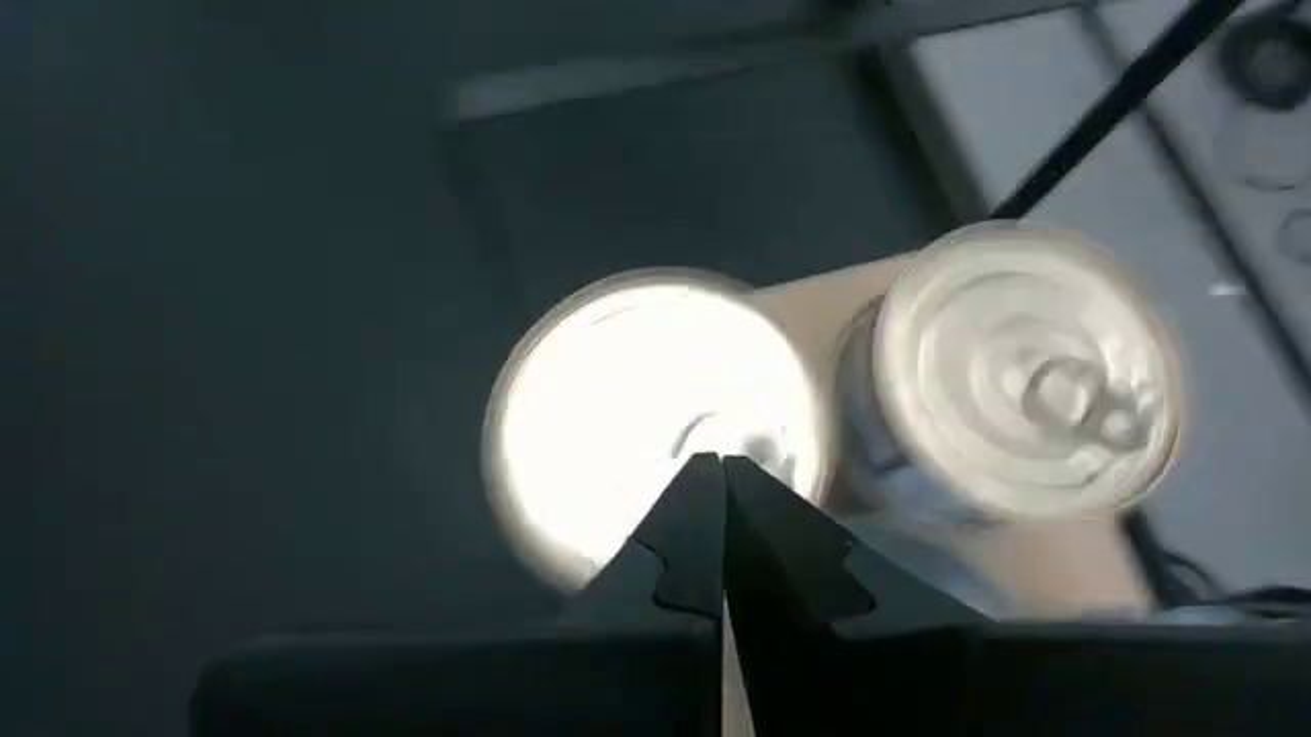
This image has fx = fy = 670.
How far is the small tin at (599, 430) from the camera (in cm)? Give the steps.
Real span ≈ 8.8 cm
Edge pixels: (483, 472), (801, 358)
Span in pixels = sqrt((801 - 483)^2 + (472 - 358)^2) = 338 px
Distance from the camera = focal length * real span / span in pixels = 670 * 8.8 / 338 = 17.4 cm
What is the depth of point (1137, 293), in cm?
19.1
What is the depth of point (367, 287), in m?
0.312
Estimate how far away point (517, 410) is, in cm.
17.1
